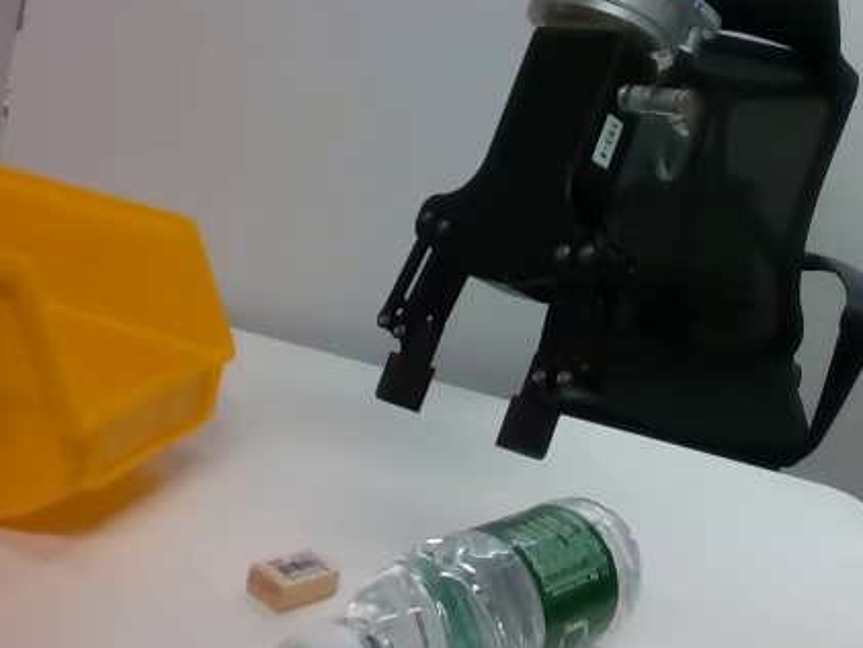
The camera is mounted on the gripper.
Of the black office chair and the tiny beige eraser, the one in front from the camera's view is the tiny beige eraser.
In the real scene, the black office chair at column 734, row 263 and the tiny beige eraser at column 294, row 579 are separated by 1.8m, point to point.
